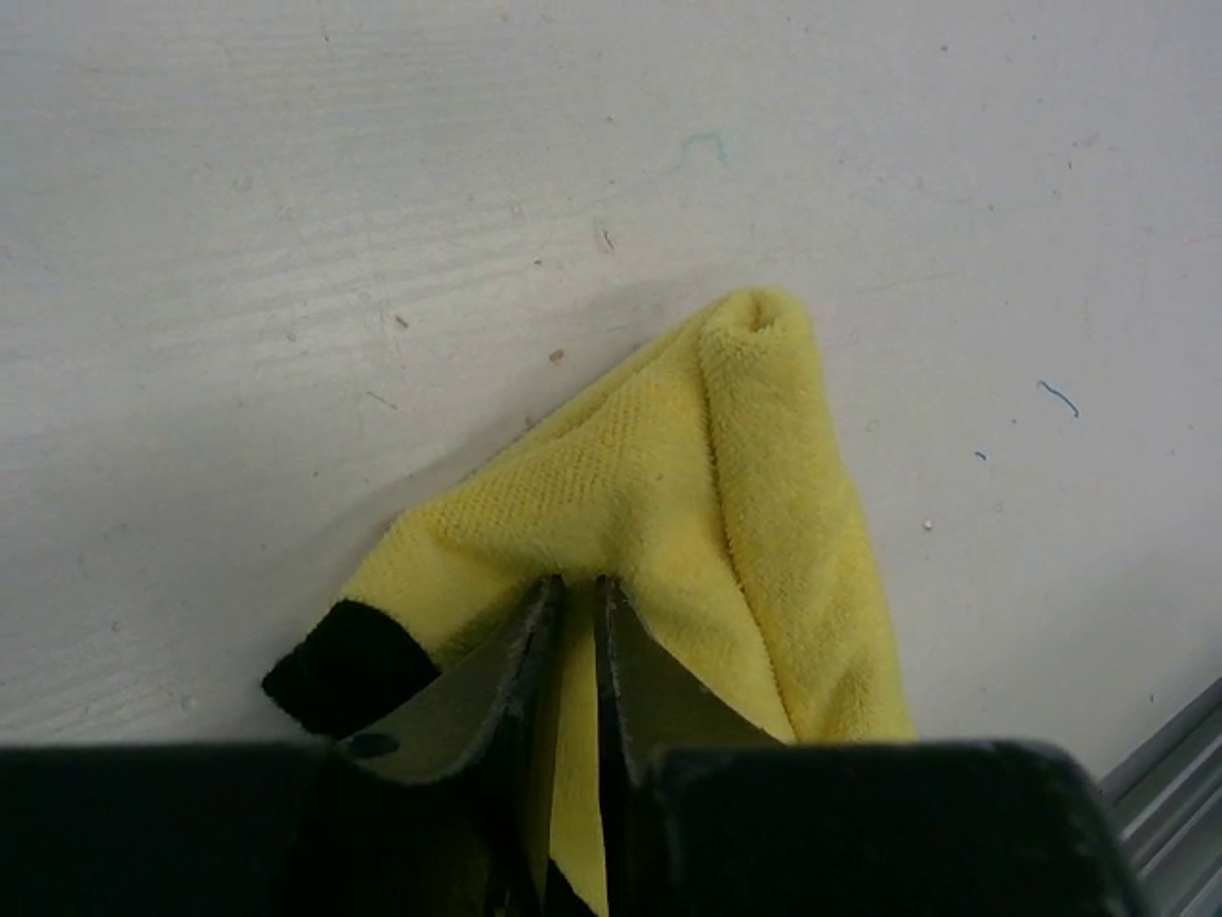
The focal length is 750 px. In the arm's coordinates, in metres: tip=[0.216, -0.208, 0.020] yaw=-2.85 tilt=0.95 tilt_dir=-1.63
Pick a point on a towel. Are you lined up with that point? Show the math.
Towel: at (690, 478)
Where the gripper would land if lowered vertically: (559, 580)
Error right in the image ≈ 0.020 m
Error up in the image ≈ 0.021 m
Image right, in the arm's axes = (cos(yaw), sin(yaw)) = (cos(-2.85), sin(-2.85)) = (-0.958, -0.287)
Image up, in the arm's axes = (-sin(yaw), cos(yaw)) = (0.287, -0.958)
Move = error right × image right + error up × image up = 0.020 × (-0.958, -0.287) + 0.021 × (0.287, -0.958) = (-0.013, -0.026) m
Target = tip + move = (0.216, -0.208) + (-0.013, -0.026) = (0.203, -0.234) m
Length of the move = √((-0.013)² + (-0.026)²) = 0.029 m
Lined up (within 0.02 m)? 0.029 ≥ 0.02, so no
